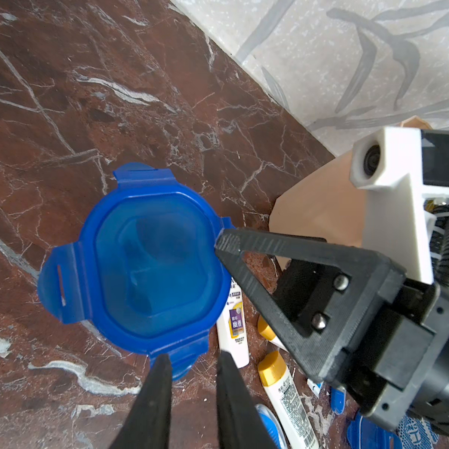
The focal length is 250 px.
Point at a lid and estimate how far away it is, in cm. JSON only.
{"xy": [271, 368], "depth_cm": 31.1}
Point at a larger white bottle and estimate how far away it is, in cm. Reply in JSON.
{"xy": [231, 320], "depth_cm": 29.0}
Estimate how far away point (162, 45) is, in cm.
36.2
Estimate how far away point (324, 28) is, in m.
0.395
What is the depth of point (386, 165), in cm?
14.4
